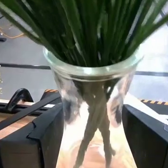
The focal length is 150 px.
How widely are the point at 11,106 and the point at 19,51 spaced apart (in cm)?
223.3

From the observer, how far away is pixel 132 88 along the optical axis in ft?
5.63

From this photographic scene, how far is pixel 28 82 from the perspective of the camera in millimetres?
1847

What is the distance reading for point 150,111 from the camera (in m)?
0.21

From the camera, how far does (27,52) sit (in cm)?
234.1

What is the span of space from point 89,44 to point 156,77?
196.3cm

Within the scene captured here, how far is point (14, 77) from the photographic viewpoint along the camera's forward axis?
1924 millimetres

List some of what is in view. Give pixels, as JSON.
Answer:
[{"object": "clear glass vase", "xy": [92, 117]}]

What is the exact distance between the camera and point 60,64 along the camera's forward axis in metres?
0.07

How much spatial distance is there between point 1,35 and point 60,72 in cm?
329.0

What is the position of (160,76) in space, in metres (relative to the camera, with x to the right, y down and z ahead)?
(0.913, -0.084, 1.822)

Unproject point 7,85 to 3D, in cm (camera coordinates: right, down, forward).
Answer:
(-92.9, 1.7, 182.1)

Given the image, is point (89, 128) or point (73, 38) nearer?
point (73, 38)

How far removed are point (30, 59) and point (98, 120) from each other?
2.29m

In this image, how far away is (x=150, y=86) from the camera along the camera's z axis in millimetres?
1716

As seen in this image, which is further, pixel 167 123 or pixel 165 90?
pixel 165 90

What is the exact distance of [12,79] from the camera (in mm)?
1902

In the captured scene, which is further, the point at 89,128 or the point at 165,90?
the point at 165,90
